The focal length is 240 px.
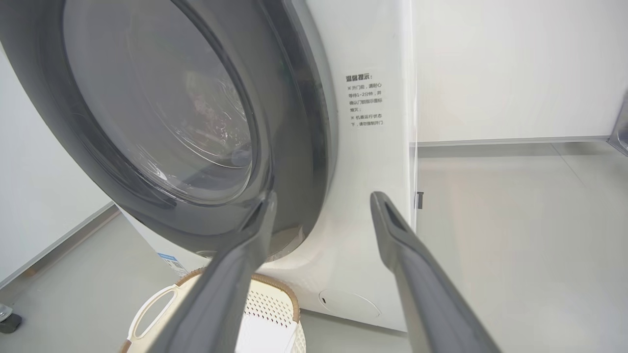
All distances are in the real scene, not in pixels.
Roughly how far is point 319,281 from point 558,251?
52.3 cm

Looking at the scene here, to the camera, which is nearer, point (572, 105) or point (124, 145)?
point (124, 145)

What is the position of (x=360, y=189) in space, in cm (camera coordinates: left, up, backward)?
(-5.2, 0.6, -26.9)

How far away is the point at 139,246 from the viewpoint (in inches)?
34.50

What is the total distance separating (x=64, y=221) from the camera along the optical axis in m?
0.903

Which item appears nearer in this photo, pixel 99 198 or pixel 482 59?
pixel 482 59

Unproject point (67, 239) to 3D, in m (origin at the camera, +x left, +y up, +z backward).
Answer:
(0.971, -0.174, -0.919)

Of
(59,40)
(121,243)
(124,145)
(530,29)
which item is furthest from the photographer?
(121,243)

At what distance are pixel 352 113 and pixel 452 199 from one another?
0.617m

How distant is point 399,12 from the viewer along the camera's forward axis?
0.557ft

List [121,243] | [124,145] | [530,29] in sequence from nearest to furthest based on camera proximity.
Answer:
1. [124,145]
2. [530,29]
3. [121,243]

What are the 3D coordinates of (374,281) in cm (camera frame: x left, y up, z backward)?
(-9.0, -12.8, -36.0)

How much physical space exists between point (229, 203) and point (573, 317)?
60.7 centimetres

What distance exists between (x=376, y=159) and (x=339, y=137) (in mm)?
43

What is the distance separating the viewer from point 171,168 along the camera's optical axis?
15.41 inches

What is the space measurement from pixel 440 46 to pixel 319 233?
64.1cm

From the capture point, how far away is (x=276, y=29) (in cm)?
17.6

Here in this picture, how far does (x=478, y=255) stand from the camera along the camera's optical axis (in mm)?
542

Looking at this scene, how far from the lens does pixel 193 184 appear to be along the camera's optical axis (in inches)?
15.34

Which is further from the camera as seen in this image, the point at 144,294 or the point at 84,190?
the point at 84,190

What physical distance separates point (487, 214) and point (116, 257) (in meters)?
1.195

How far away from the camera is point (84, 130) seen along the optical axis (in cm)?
36.7

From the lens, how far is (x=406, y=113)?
21.1 cm
